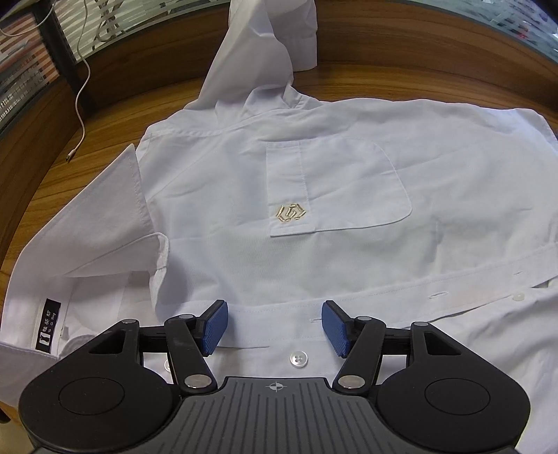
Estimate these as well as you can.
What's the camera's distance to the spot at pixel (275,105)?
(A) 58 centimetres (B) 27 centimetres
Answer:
(B)
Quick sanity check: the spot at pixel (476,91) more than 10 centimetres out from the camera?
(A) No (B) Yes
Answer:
(B)
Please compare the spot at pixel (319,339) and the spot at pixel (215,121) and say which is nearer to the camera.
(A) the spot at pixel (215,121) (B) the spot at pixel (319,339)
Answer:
(B)
